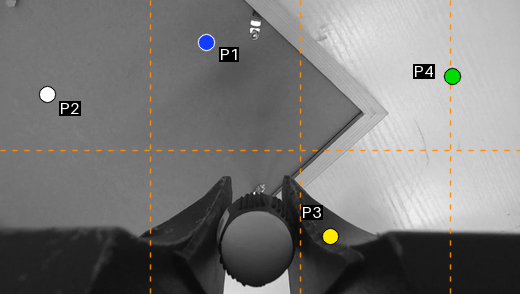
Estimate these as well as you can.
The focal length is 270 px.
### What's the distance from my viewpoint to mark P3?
2.6 inches

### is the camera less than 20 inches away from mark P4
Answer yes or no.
yes

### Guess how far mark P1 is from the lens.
8.7 inches

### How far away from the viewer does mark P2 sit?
9.7 inches

